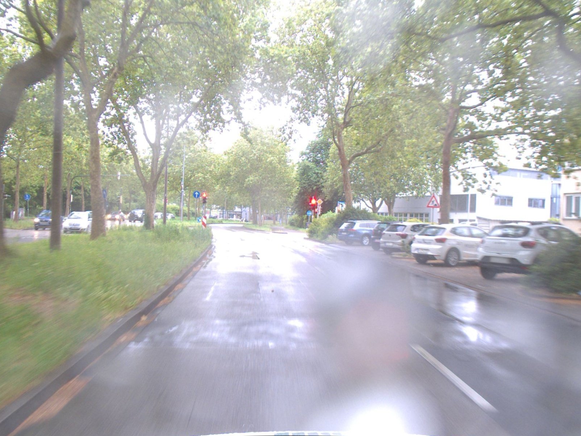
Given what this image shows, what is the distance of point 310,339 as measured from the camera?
6998 millimetres

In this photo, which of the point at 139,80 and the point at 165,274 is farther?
the point at 139,80

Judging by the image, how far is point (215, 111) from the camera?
43.1 metres

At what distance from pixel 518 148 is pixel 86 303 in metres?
25.5

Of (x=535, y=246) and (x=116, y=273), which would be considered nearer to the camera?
(x=116, y=273)

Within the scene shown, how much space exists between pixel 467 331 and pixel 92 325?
474cm

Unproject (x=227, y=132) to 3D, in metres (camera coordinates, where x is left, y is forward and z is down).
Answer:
(4.59, 42.88, -5.96)

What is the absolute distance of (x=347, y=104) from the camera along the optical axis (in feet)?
129

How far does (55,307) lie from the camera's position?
279 inches

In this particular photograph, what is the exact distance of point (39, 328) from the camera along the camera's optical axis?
566 centimetres

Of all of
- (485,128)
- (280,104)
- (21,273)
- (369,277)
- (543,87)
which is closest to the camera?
(21,273)

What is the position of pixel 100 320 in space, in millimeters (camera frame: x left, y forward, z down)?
(2213, 6819, 1137)

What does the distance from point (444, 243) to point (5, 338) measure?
56.2ft

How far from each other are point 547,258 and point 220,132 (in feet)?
107

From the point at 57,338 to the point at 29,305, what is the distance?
165 centimetres

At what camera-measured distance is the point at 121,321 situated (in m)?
7.23

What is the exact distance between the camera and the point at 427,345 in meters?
6.82

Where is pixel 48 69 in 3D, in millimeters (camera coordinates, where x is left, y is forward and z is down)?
(4801, 11625, -2818)

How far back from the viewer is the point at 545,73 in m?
18.5

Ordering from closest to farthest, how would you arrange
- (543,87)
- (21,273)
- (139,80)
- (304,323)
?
(304,323) → (21,273) → (543,87) → (139,80)

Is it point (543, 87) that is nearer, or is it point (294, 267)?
point (294, 267)

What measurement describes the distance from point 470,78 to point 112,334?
16.4 meters

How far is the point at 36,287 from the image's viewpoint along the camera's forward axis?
8.70 m
